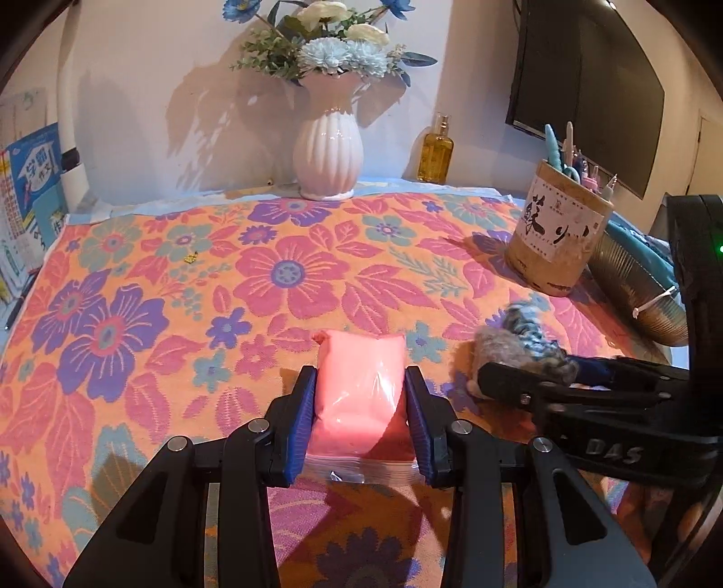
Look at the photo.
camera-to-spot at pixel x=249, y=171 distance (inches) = 15
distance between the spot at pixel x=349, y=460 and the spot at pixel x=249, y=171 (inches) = 17
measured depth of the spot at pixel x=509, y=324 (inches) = 7
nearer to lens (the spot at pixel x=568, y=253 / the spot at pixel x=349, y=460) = spot at pixel x=349, y=460
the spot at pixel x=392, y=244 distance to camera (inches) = 11
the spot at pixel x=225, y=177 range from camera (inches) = 15
